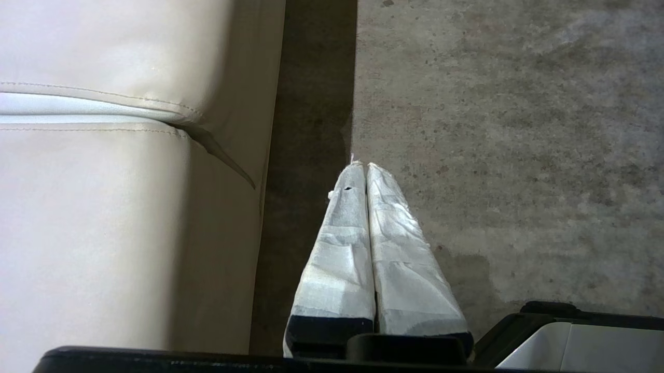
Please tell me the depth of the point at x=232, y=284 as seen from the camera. 0.358 m
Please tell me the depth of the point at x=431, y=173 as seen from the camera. 0.675 m
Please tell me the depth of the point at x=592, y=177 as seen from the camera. 0.662 m
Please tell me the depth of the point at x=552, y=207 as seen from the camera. 0.652 m
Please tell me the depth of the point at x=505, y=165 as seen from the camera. 0.673 m
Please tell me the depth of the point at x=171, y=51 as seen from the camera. 0.265 m
